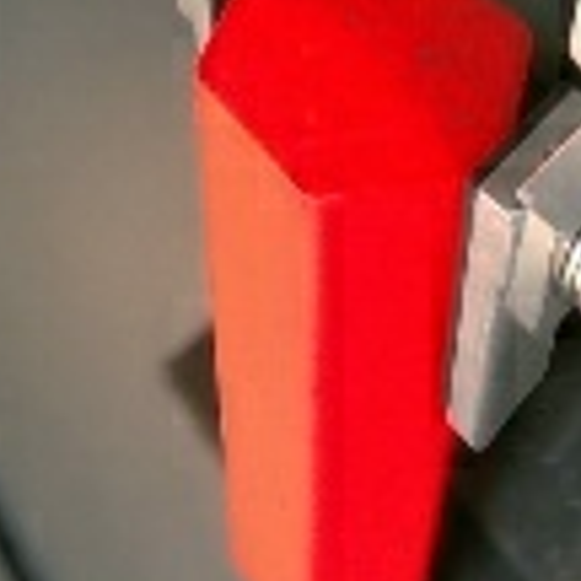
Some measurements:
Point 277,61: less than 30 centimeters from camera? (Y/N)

Y

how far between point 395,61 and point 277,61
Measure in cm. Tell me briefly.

The distance from point 395,61 to point 277,61 is 1.7 centimeters.

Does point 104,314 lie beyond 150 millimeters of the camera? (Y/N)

Y

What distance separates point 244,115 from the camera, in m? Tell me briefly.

Point 244,115 appears at a camera distance of 0.120 meters.

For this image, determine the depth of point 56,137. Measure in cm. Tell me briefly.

Point 56,137 is at a depth of 31.3 centimeters.

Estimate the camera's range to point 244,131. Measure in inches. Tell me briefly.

Point 244,131 has a depth from the camera of 4.7 inches.

